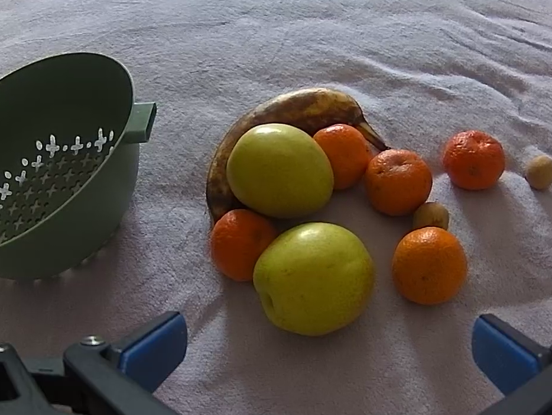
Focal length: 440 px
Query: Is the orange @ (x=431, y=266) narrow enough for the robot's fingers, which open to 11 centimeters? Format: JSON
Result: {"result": true}
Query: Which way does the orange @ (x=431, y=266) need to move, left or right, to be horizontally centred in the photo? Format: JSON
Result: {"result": "left"}
